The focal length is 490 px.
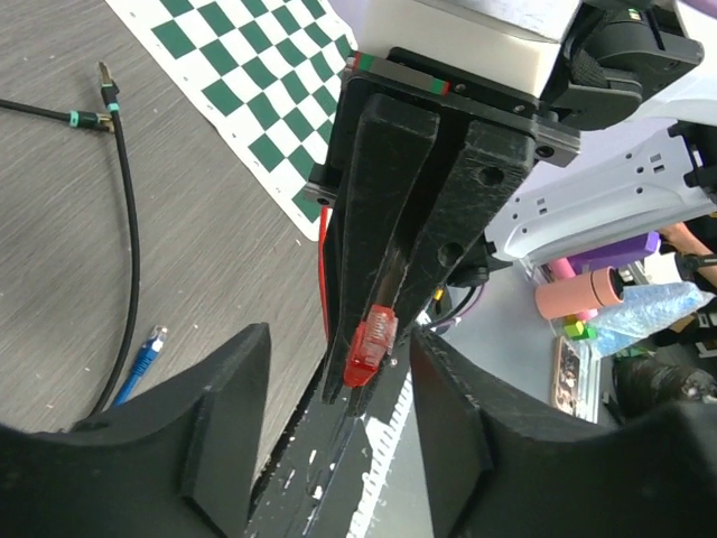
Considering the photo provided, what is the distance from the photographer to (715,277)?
53.50 inches

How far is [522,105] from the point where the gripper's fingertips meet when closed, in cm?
9.0

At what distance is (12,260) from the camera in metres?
0.342

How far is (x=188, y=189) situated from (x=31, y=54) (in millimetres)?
164

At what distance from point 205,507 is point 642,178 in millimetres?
473

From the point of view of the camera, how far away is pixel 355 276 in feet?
0.574

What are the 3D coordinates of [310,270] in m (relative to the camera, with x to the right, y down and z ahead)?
(-0.054, 0.002, 0.541)

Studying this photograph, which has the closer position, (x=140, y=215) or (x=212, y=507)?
(x=212, y=507)

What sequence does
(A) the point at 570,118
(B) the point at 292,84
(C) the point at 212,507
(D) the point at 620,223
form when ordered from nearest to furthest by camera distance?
(C) the point at 212,507
(A) the point at 570,118
(D) the point at 620,223
(B) the point at 292,84

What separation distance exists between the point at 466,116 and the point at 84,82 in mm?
404

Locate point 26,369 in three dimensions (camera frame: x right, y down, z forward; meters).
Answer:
(-0.232, 0.070, 0.329)

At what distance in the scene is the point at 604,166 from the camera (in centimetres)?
46.7

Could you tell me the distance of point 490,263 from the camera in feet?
1.831

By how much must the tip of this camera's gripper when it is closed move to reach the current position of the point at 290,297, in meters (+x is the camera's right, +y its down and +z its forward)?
(-0.065, 0.011, 0.361)

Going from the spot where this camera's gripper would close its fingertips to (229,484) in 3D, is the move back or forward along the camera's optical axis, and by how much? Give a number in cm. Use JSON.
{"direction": "back", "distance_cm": 5.4}

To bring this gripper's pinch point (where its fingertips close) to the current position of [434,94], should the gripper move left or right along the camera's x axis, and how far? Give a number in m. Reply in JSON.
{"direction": "right", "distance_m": 0.029}

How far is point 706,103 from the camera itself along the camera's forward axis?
0.289 meters

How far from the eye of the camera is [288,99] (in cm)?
59.2

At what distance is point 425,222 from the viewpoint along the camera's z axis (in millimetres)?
163

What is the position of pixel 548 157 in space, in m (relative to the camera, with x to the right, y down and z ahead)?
(0.063, -0.037, 0.163)

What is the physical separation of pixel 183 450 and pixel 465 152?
0.110 metres

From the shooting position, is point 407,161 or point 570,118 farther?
point 570,118

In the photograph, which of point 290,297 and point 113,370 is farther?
point 290,297

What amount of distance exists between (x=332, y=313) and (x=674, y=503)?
184 mm

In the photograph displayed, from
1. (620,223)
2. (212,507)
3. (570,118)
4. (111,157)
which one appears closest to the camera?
(212,507)

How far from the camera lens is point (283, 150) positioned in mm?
562

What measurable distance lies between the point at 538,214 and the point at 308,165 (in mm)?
269
